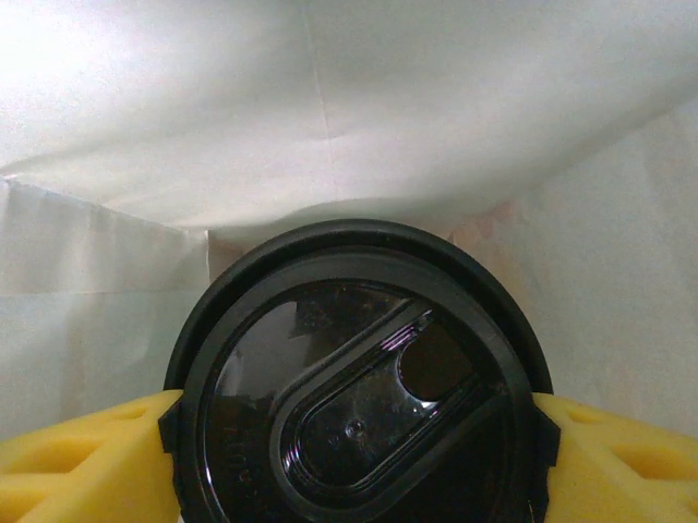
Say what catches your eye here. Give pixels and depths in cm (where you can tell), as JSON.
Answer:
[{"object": "takeout coffee", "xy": [359, 391], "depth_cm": 8.6}, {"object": "white paper bag", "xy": [326, 119]}]

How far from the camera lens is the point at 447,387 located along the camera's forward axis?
0.087 metres

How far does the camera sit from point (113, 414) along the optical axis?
78 mm

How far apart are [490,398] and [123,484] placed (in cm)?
6.6

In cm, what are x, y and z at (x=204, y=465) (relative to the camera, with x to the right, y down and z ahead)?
(-2.8, 4.0, 8.3)

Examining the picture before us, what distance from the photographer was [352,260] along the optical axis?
3.32 inches

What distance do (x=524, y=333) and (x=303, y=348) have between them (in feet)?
0.162

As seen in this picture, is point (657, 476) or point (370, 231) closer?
point (657, 476)

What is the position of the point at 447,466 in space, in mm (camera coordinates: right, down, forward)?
(19, 40, 81)

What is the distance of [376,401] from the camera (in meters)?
0.086

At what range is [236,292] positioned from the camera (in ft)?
0.309

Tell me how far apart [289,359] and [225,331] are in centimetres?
1.4

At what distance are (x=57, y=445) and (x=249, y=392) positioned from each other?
0.033m

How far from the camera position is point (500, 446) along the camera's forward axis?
0.082 m

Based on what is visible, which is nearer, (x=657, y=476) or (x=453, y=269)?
(x=657, y=476)

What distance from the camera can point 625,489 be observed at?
0.184ft

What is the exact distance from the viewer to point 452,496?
81mm
